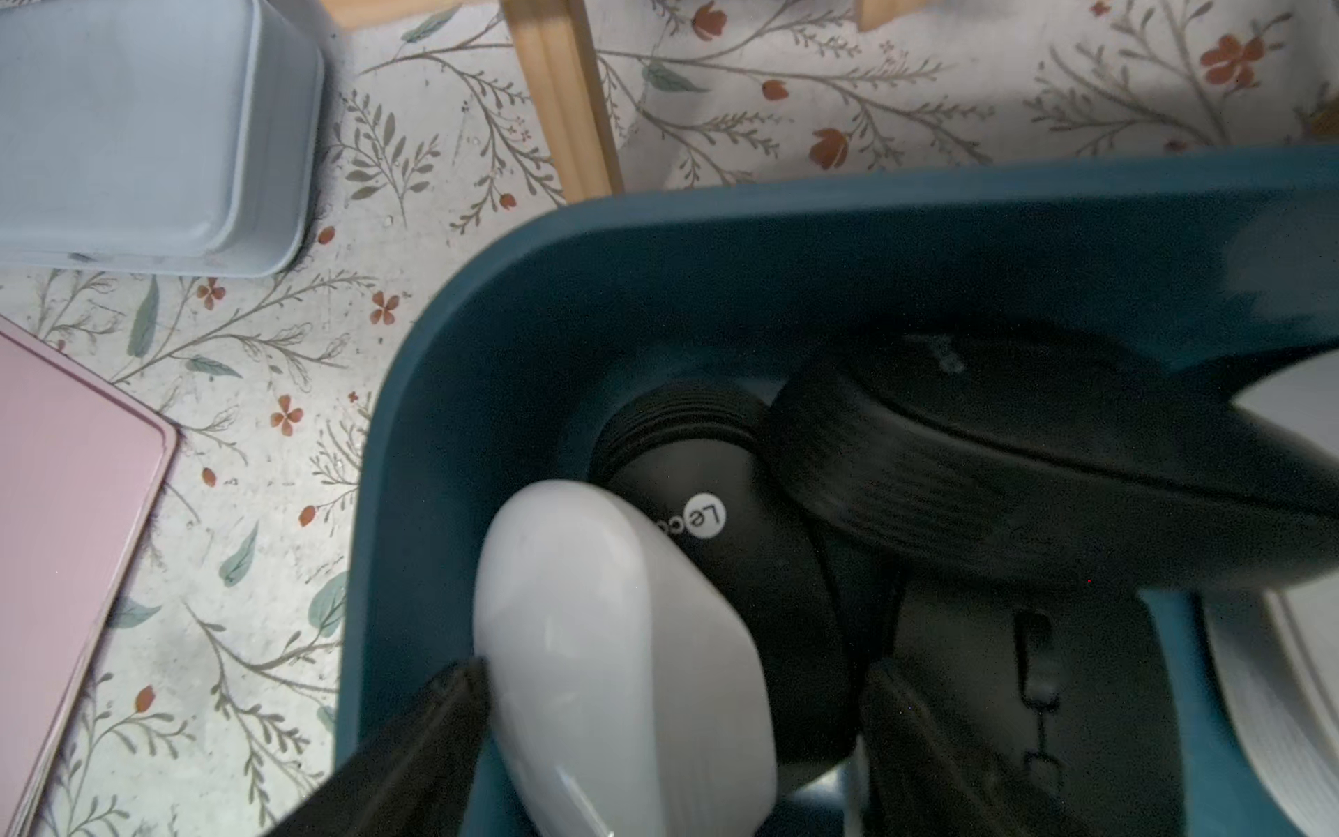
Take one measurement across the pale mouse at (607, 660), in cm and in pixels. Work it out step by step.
Real size: about 5.3 cm
Edges: (487, 669), (757, 651)
Size in the image = sqrt((757 - 487)^2 + (669 - 651)^2) = 271 px
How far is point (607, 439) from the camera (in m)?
0.12
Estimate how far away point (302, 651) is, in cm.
16.8
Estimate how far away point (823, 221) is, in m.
0.07
